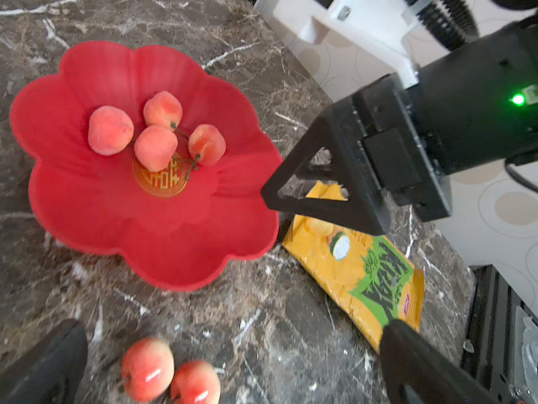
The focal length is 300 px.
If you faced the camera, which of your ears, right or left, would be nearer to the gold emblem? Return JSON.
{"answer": "right"}
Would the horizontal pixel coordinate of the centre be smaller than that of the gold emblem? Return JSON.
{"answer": "no"}
